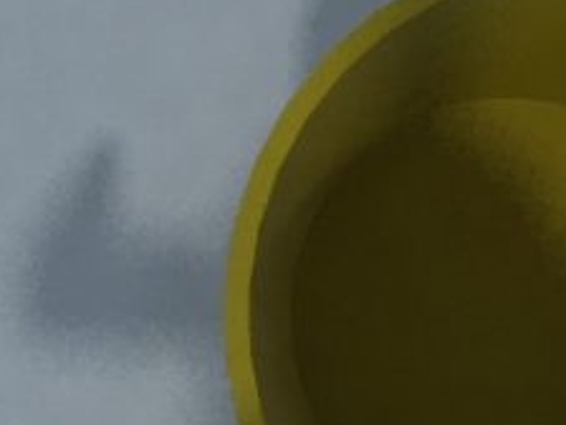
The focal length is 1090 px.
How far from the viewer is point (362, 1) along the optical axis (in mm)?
221

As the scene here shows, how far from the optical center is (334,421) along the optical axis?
8.22 inches

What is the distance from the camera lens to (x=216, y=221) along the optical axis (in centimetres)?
21.8

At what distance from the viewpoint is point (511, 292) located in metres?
0.209

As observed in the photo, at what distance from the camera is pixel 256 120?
220mm

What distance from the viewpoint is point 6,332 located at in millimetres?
219
